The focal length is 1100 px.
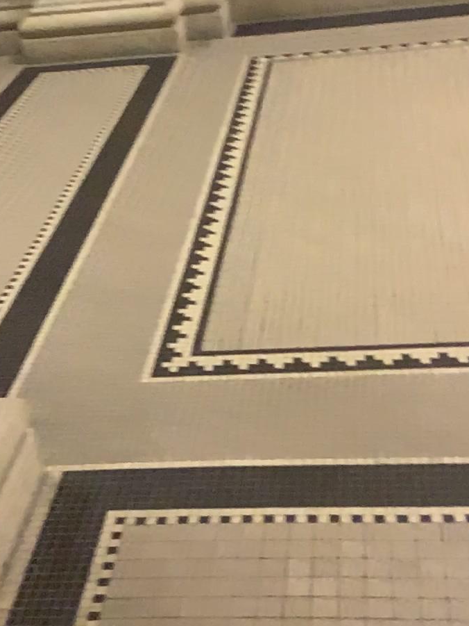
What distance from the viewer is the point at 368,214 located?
3.05m

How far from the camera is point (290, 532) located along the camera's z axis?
78.0 inches

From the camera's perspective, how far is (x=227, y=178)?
3384 millimetres

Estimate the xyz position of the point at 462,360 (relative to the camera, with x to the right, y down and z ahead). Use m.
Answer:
(0.49, 0.10, 2.38)

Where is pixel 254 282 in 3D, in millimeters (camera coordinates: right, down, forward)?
(50, -78, 2782)

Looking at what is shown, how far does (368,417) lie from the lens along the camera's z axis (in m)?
2.25

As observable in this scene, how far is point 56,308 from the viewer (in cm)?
277

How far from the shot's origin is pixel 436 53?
13.8ft

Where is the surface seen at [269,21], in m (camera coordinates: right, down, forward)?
(0.16, -1.28, 4.77)

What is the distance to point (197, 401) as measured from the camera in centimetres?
236

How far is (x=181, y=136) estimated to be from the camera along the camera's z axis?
12.3ft

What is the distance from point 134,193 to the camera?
133 inches
